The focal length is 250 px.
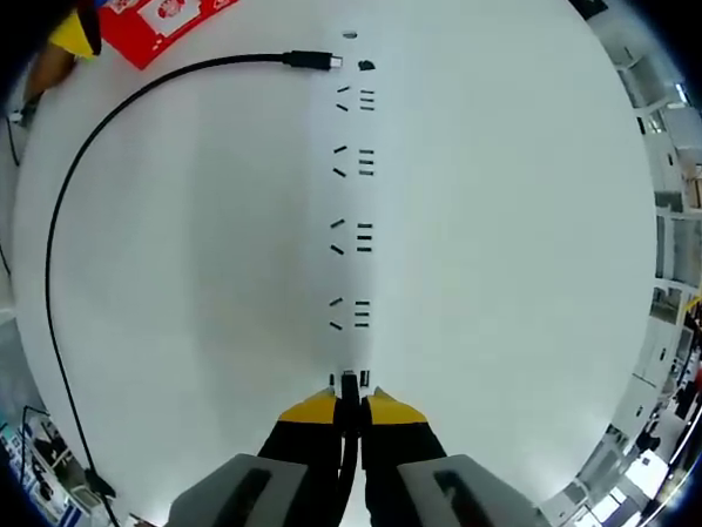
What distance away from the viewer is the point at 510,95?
130 mm

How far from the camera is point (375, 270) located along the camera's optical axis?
133mm

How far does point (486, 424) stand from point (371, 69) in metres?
0.28

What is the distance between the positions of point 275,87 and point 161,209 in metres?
0.10

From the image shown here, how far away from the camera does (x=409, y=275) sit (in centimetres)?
13.5

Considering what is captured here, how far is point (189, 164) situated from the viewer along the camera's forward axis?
11.8cm

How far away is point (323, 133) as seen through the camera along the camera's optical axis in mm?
124

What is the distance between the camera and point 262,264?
0.420 ft

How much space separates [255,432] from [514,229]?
0.23 m

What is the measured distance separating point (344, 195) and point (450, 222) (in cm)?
6.2

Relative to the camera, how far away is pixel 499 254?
5.52 inches

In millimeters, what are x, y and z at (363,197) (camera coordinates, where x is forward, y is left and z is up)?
(129, -7, 35)

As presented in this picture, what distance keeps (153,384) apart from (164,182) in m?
0.15

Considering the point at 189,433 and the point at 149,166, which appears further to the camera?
the point at 189,433

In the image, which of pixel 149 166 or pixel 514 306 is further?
pixel 514 306

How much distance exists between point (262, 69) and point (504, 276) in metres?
0.21

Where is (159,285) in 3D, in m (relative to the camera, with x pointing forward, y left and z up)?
(0.123, 0.122, -0.013)

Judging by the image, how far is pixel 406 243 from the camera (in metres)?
0.13

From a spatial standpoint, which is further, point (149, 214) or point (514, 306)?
point (514, 306)

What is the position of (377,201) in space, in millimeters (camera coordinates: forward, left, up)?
(130, -14, 33)

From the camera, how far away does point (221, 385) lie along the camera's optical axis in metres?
0.13
